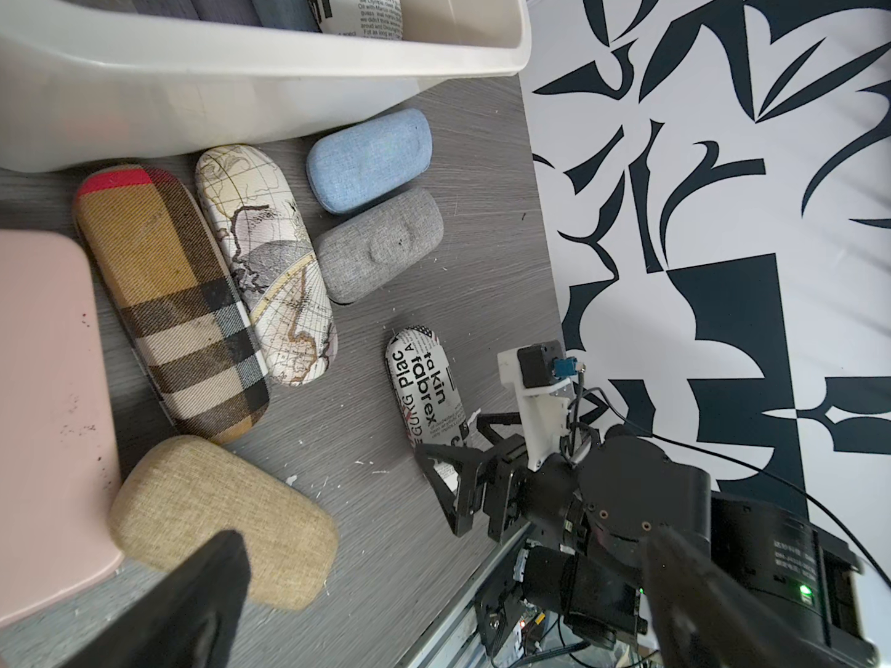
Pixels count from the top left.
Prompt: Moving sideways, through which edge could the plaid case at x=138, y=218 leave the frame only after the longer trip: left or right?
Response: right

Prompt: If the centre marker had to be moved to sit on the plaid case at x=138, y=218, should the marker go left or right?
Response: left

